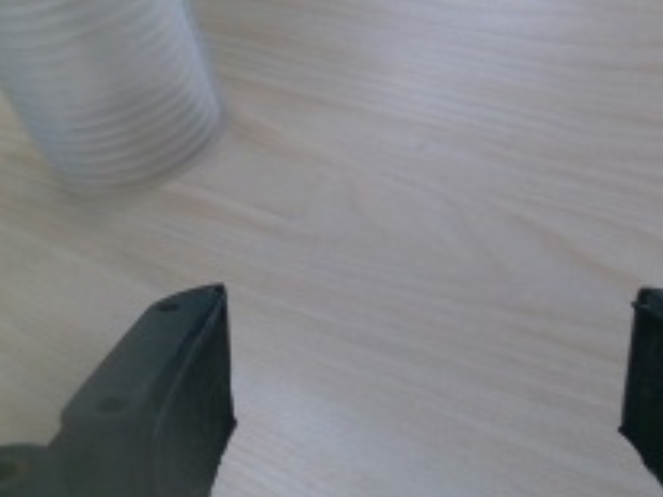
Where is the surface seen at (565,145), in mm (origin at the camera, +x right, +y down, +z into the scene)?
(78, -34, 230)

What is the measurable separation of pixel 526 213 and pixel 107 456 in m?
0.17

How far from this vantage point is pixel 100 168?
247 mm

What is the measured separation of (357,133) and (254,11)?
0.363 feet

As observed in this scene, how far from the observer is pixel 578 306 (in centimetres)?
18.5

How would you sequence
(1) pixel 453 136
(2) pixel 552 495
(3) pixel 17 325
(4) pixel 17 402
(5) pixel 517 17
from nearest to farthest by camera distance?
1. (2) pixel 552 495
2. (4) pixel 17 402
3. (3) pixel 17 325
4. (1) pixel 453 136
5. (5) pixel 517 17

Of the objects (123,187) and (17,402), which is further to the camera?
(123,187)

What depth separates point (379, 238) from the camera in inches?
8.52

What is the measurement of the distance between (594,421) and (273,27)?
0.23 m

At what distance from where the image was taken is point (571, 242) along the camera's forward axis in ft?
0.66

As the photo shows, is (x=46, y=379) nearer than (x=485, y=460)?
No

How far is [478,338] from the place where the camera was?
0.605ft

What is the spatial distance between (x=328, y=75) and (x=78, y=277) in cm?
12.5

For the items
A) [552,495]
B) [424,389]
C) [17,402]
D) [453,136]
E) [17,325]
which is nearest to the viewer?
[552,495]

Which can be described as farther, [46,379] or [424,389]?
[46,379]

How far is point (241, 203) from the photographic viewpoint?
0.24m

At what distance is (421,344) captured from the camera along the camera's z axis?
0.611ft

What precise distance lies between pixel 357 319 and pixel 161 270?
68mm

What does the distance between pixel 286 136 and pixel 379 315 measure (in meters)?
0.09

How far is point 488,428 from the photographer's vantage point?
0.17 m

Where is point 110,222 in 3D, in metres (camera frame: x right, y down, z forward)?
(-0.076, -0.008, 0.245)

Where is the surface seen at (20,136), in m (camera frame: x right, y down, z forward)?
(-0.126, -0.045, 0.293)

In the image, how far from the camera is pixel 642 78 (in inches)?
9.73
